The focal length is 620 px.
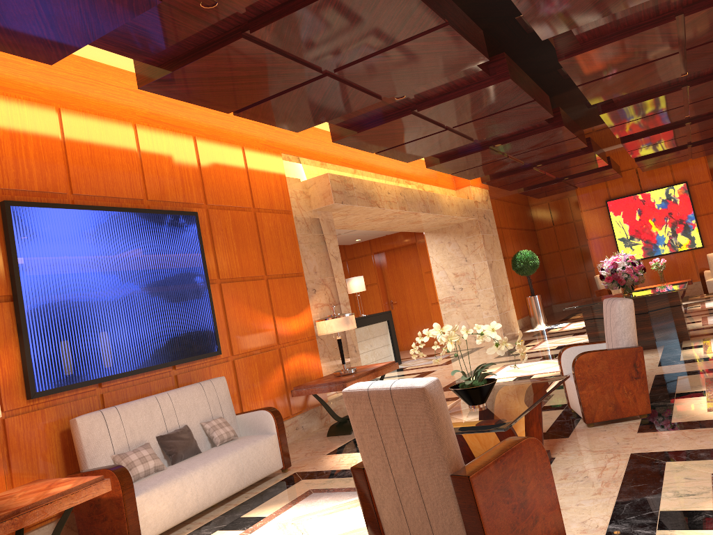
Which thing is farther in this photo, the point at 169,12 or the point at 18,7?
the point at 169,12

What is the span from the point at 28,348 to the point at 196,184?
8.28ft

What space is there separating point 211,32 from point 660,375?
18.4 ft

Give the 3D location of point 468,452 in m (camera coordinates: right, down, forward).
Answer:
(0.76, 1.41, 4.14)

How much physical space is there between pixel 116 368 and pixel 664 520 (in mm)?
4013

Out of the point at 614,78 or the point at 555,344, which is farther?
the point at 555,344

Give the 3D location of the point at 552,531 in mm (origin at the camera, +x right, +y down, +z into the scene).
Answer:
(863, 1272, 2716)

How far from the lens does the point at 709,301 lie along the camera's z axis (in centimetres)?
1321

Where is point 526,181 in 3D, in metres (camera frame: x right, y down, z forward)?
(3.66, -1.32, 13.25)

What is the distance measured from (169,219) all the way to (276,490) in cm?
267

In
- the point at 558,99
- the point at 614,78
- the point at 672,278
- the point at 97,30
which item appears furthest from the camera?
the point at 672,278

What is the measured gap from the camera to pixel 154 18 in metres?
3.96

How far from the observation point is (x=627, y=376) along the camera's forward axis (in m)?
4.97

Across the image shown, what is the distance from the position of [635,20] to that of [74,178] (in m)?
5.13

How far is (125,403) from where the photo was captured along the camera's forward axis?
483 centimetres

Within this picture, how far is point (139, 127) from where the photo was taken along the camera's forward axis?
19.4ft

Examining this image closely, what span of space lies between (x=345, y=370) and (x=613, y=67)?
4.38 metres

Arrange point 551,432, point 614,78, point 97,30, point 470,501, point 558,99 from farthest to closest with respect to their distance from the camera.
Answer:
point 558,99, point 614,78, point 551,432, point 97,30, point 470,501

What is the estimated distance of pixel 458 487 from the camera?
2.49 meters

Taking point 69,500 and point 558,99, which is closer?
point 69,500

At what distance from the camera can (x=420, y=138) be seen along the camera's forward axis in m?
7.93

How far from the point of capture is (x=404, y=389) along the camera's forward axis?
8.55ft

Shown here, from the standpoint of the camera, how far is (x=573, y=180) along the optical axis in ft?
47.8
